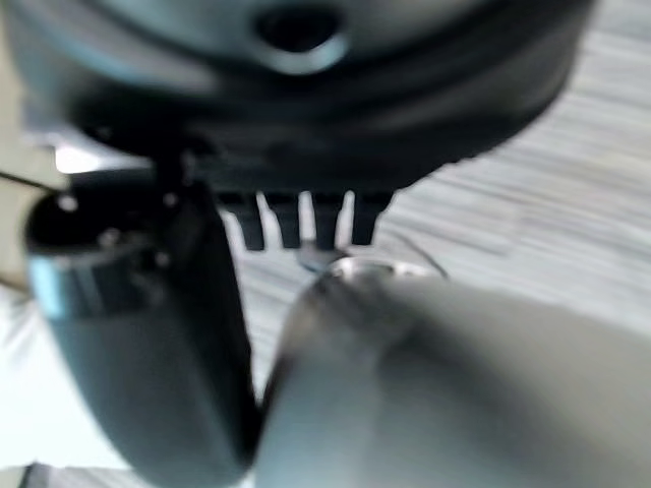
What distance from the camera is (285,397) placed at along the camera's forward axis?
8.9 cm

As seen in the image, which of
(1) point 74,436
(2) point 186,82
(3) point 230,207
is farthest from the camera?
(1) point 74,436

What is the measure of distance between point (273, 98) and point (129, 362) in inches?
2.25

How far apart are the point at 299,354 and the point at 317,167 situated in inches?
2.88

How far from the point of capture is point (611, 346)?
129mm

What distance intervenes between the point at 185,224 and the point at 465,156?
0.194 ft

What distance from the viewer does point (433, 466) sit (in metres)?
0.067

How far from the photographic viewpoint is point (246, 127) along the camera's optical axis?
54mm

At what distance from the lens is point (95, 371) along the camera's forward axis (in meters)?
0.060

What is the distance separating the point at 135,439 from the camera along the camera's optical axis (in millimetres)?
69

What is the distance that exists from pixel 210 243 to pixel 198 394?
0.115 ft

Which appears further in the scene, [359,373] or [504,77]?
[359,373]

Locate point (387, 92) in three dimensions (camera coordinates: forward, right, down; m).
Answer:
(0.050, 0.010, -0.026)

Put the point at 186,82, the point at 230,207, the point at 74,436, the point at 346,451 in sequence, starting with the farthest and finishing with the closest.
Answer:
the point at 74,436, the point at 230,207, the point at 346,451, the point at 186,82

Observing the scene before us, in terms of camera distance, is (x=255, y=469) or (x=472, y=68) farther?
(x=255, y=469)

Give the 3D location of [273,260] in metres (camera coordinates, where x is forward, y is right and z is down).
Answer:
(0.676, -0.114, 0.014)

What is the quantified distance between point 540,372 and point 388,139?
0.086 metres

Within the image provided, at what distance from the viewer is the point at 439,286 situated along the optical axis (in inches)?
7.51

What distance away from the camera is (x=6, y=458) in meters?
0.511

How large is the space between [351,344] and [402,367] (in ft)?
0.068

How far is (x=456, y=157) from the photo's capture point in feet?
0.210

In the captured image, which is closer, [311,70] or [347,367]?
[311,70]

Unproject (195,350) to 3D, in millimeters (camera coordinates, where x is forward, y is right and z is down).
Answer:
(67, -28, 21)
